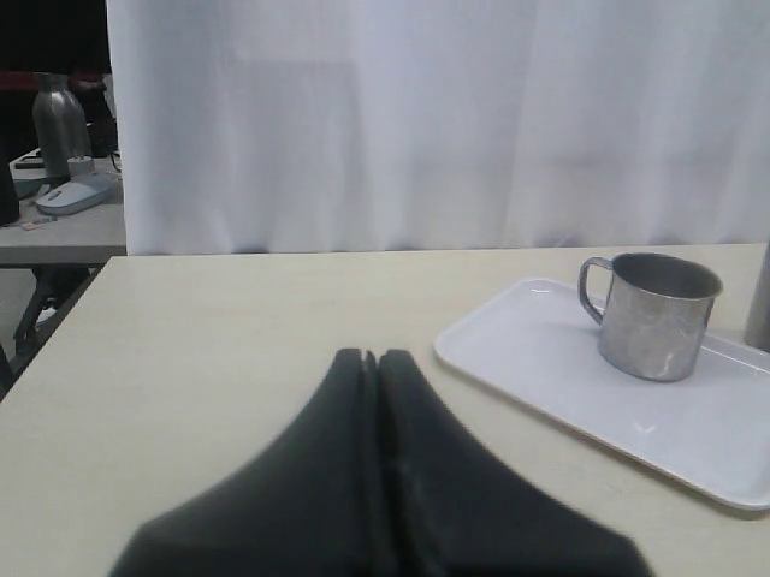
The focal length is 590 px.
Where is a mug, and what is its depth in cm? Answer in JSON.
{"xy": [653, 321], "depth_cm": 46.4}
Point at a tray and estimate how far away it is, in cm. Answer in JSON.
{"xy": [699, 429], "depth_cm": 43.9}
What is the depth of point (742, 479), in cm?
39.6
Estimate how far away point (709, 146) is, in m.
0.687
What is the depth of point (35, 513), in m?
0.368
